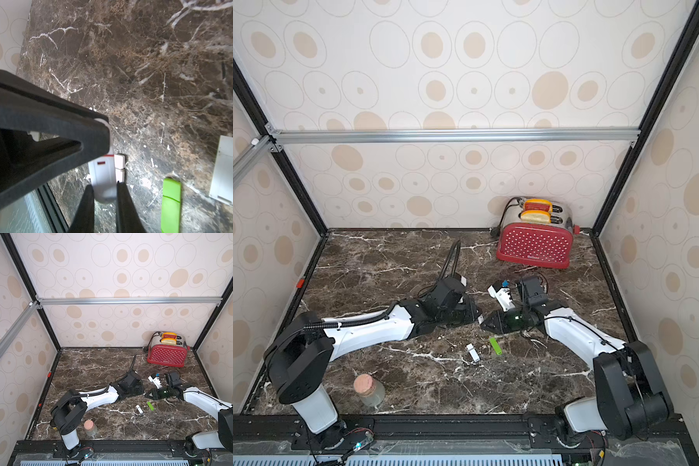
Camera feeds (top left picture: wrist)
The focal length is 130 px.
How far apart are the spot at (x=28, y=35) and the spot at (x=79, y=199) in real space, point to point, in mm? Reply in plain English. The Euclidean distance from the spot at (x=28, y=35) to the spot at (x=79, y=199) measures 557 mm.
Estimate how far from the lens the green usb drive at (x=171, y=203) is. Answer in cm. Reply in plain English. In camera coordinates, the green usb drive at (x=171, y=203) has a depth of 14.9 cm.
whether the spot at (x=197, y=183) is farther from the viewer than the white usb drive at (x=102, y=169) Yes.
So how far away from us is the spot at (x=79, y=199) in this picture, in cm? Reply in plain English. Seen from the camera, the spot at (x=79, y=199) lies at a depth of 24.5 cm.
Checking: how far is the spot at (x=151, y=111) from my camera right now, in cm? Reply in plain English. The camera is separated from the spot at (x=151, y=111) by 17.7 cm.
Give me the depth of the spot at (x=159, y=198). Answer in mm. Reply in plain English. The spot at (x=159, y=198) appears at a camera distance of 165 mm.
